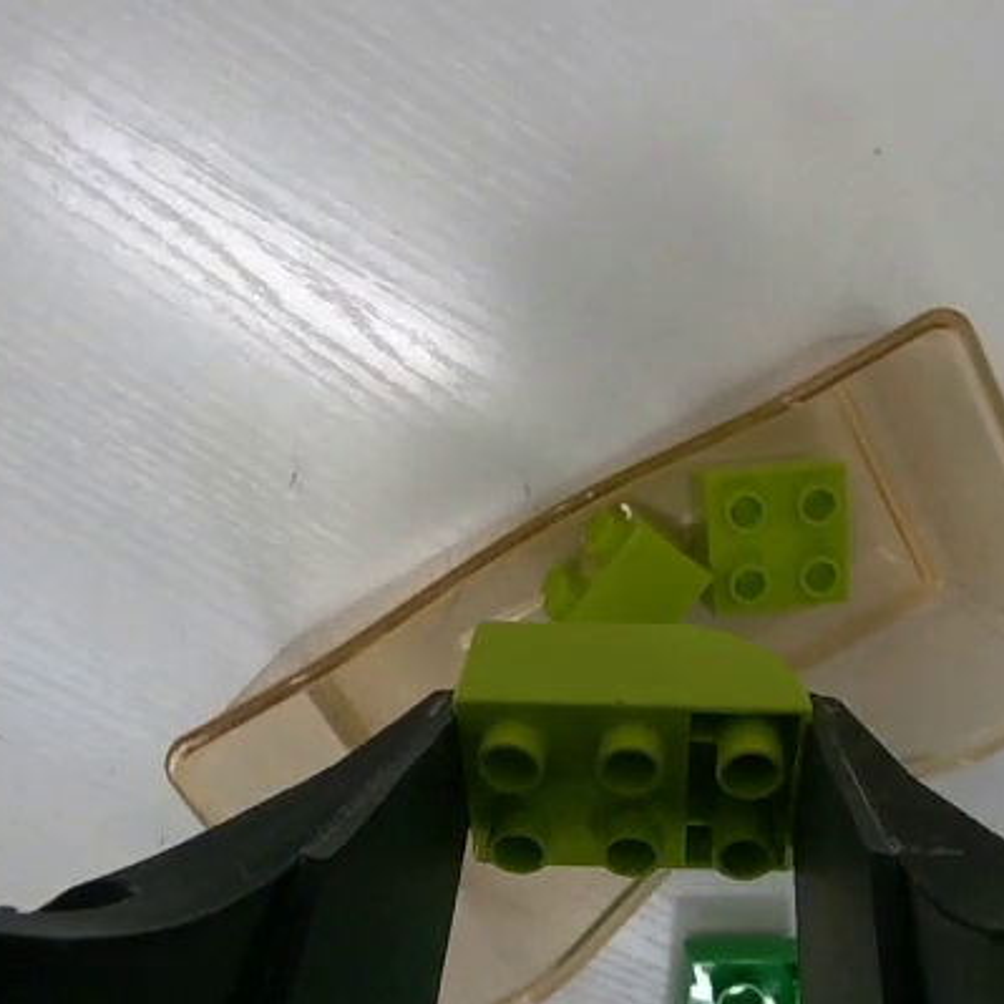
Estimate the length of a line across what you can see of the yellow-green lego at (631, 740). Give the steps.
Actual size ≈ 3.5 cm
Edge pixels: (628, 874), (634, 625)
Size in the image = √((634 − 628)² + (874 − 625)²) = 249 px
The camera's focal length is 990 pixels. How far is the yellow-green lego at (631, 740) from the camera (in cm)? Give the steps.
Depth = focal length × actual size ÷ size in the image = 990 × 3.5 ÷ 249 = 13.9 cm
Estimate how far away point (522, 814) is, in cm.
13.7
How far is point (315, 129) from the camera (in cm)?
20.6
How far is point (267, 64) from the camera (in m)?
0.201
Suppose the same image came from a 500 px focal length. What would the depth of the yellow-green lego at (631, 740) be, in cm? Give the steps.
Depth = focal length × actual size ÷ size in the image = 500 × 3.5 ÷ 249 = 7.0 cm
